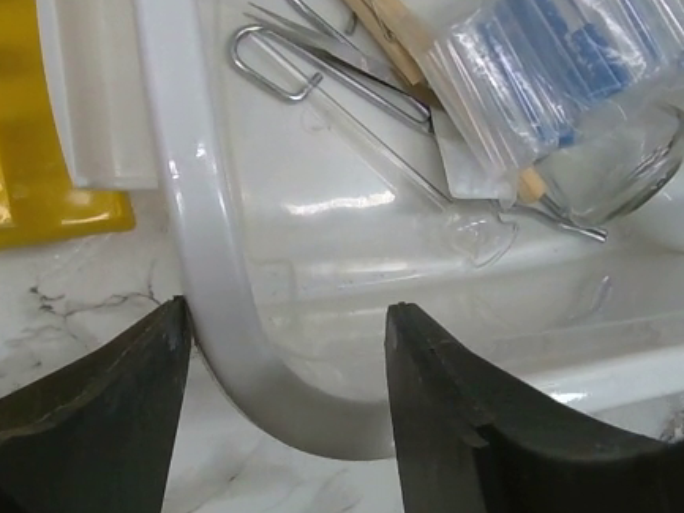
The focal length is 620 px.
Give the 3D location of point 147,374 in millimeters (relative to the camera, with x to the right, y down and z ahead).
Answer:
(-36, 22, 114)

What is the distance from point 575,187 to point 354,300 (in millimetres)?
137

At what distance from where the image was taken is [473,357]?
0.347 feet

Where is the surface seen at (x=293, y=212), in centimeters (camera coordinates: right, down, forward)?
(-2.6, -2.3, 32.0)

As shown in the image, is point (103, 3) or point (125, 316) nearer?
point (103, 3)

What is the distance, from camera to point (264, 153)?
31.8cm

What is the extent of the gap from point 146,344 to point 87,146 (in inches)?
2.87

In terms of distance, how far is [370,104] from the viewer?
33.7 centimetres

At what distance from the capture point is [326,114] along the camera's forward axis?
0.329 m

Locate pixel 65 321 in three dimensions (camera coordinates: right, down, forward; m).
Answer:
(-0.131, 0.031, 0.287)

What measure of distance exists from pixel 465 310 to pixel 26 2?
10.48 inches

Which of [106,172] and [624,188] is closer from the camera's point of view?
[106,172]

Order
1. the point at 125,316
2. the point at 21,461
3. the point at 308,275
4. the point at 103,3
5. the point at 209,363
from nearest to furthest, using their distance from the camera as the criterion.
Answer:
1. the point at 21,461
2. the point at 209,363
3. the point at 103,3
4. the point at 125,316
5. the point at 308,275

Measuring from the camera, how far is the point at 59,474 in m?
0.075

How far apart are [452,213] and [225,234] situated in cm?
22.2

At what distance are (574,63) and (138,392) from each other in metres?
0.266

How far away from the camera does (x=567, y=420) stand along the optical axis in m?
0.079

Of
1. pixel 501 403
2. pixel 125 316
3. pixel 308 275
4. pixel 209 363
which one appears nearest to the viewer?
pixel 501 403

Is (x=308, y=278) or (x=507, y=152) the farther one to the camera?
(x=308, y=278)

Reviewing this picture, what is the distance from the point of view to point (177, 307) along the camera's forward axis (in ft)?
0.455

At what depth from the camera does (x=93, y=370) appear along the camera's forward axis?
9.9 cm

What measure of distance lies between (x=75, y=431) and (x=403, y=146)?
28.5 centimetres

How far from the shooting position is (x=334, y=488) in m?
0.331
